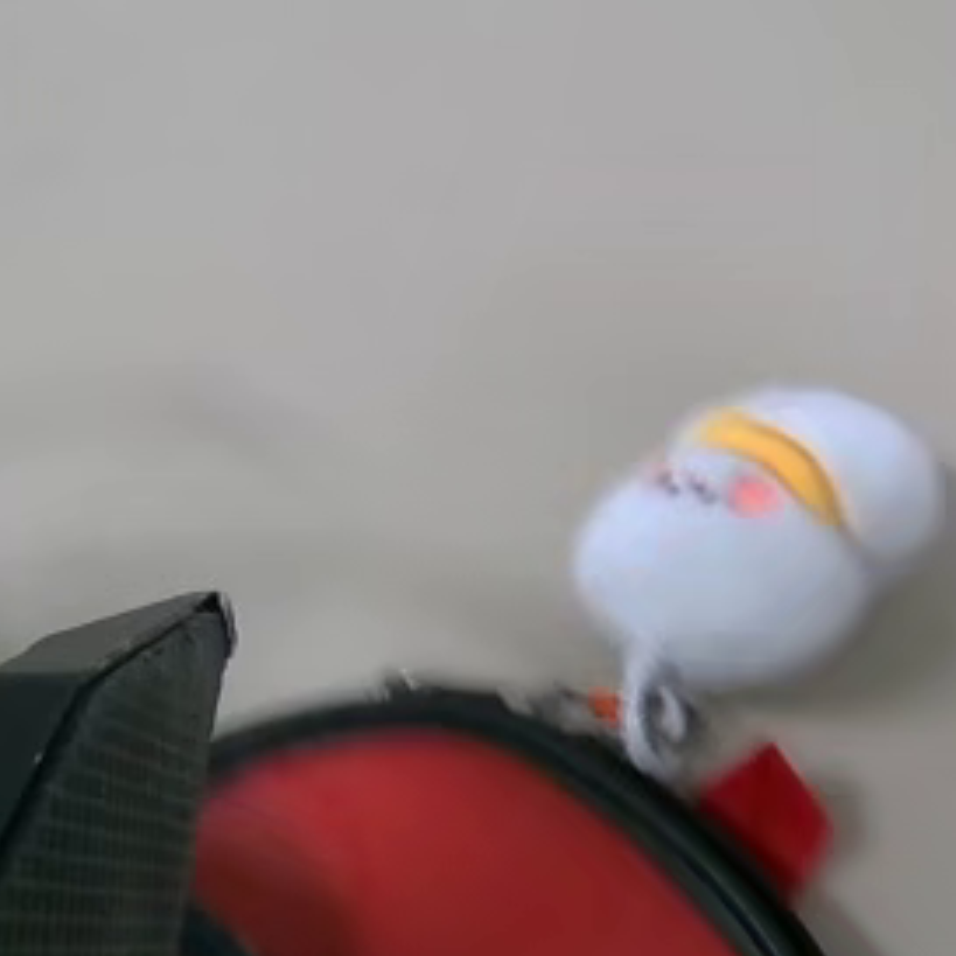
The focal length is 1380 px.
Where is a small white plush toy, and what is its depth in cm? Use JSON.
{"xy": [751, 544], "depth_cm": 24.3}
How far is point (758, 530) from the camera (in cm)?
24.3
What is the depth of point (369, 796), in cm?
25.0
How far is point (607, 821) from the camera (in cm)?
24.0
